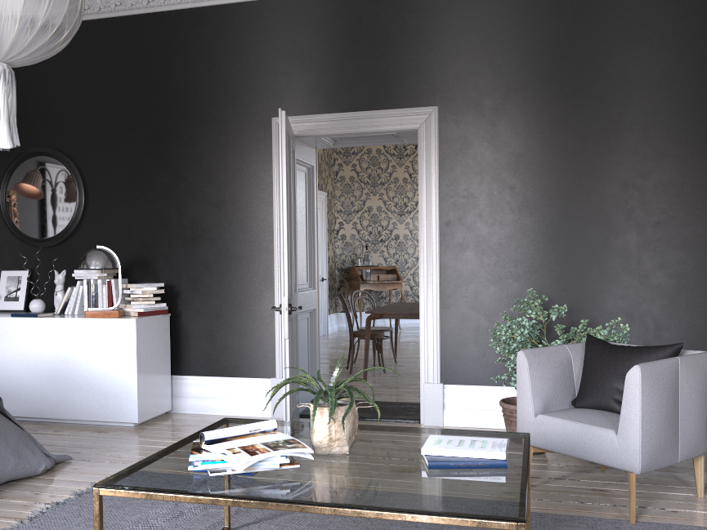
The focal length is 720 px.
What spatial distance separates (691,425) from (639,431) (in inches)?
18.4

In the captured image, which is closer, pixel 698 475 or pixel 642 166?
pixel 698 475

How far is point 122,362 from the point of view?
5752mm

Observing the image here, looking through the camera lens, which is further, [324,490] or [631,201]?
[631,201]

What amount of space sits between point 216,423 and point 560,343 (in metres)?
2.41

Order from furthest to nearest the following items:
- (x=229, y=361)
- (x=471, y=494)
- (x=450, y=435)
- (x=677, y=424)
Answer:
(x=229, y=361)
(x=677, y=424)
(x=450, y=435)
(x=471, y=494)

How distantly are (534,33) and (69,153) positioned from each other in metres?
4.16

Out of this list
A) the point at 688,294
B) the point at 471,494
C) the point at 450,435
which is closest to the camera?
the point at 471,494

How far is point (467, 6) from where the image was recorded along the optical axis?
5707 mm

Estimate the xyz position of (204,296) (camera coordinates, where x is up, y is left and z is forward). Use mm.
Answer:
(-278, 1297, 6279)

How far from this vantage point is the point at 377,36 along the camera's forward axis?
19.3 ft

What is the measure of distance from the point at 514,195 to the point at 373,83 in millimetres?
1451

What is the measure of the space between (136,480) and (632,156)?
4344 mm

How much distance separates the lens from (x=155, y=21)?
6366mm

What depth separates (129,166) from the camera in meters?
6.45

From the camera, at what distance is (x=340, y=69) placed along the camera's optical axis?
19.6 ft

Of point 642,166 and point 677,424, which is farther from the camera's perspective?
point 642,166

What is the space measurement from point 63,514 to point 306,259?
10.9 feet

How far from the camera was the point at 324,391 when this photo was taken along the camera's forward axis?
2.74 metres

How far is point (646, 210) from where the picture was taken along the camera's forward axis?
17.7ft

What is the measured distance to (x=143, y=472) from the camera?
2601 mm

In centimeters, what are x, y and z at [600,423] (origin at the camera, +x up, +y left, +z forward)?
(-83, -129, 380)

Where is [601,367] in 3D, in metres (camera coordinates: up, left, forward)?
(-0.58, -1.39, 4.09)
